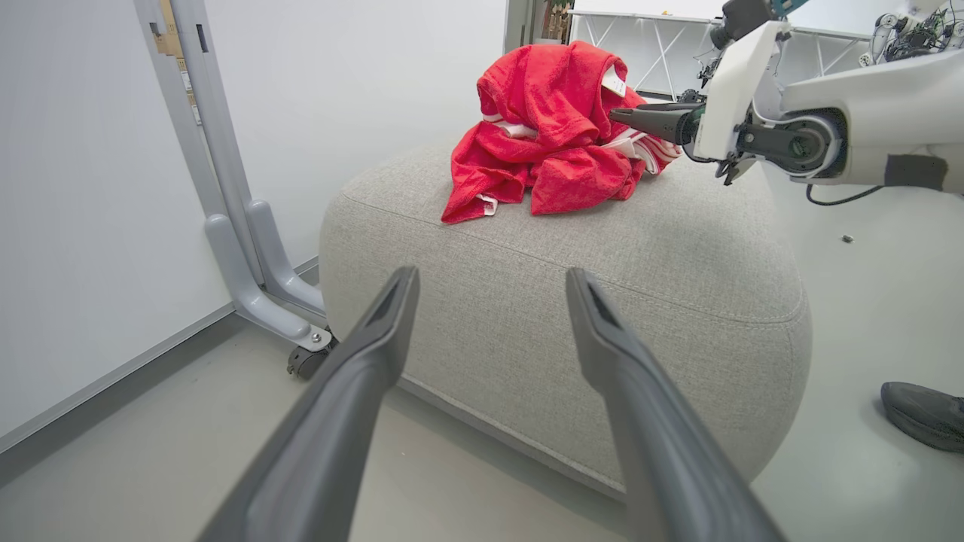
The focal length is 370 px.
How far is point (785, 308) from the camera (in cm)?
29.9
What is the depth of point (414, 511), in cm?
44.2
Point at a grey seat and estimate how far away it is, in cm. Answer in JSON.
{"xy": [681, 247], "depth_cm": 33.2}
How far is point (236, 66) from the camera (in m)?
0.53
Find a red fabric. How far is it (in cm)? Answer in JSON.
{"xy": [540, 85], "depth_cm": 36.1}
